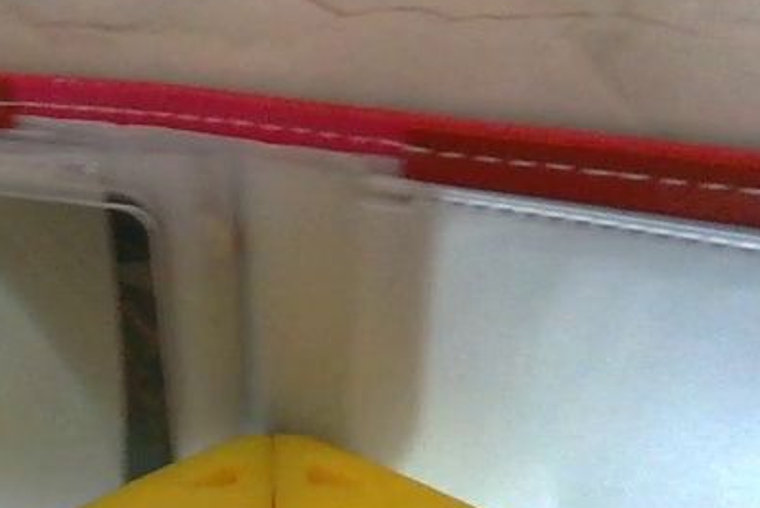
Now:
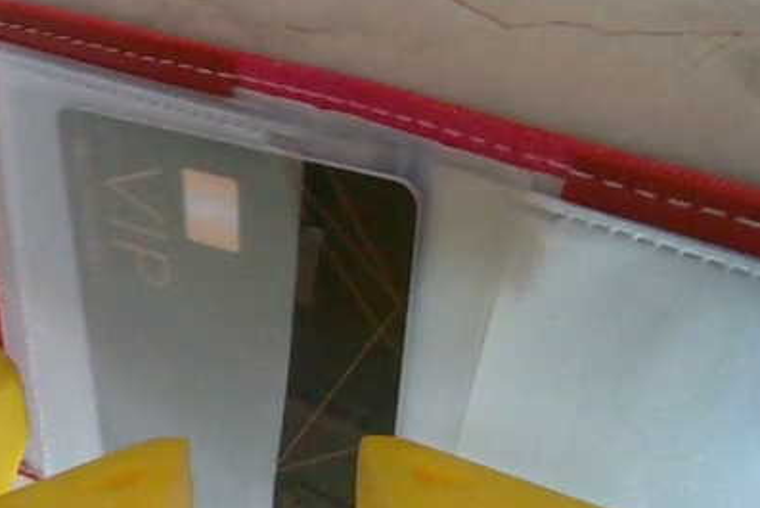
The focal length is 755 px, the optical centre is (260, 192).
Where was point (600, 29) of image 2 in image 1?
[443, 14]
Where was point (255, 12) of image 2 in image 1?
[49, 8]
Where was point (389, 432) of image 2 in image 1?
moved
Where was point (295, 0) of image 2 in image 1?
out of view
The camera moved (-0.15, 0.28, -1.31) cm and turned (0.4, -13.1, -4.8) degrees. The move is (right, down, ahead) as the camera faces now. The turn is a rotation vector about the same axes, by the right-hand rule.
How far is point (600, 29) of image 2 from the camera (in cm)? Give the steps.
In image 1: (443, 14)
Lens distortion: small
With the camera's turn undone = (443, 14) rotated by (-0.4, 13.1, 4.8) degrees = (655, 29)
Shift in x = 655 − 600 = 55 px
Pixels from centre = 655 − 260 = 395 px
Depth = (focal length × move right − pixels from centre × move ahead) ÷ shift = (755 × (-0.15) − 395 × (-1.31)) ÷ 55 = (-113.25 − (-517.45)) ÷ 55 = 404.2 ÷ 55 = 7.3 cm
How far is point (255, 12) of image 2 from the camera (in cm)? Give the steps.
In image 1: (49, 8)
Lens distortion: small
With the camera's turn undone = (49, 8) rotated by (-0.4, 13.1, 4.8) degrees = (242, 10)
Shift in x = 242 − 255 = -13 px
Pixels from centre = 242 − 260 = -18 px
Depth = (focal length × move right − pixels from centre × move ahead) ÷ shift = (755 × (-0.15) − (-18) × (-1.31)) ÷ (-13) = (-113.25 − 23.58) ÷ (-13) = -136.83 ÷ (-13) = 10.5 cm
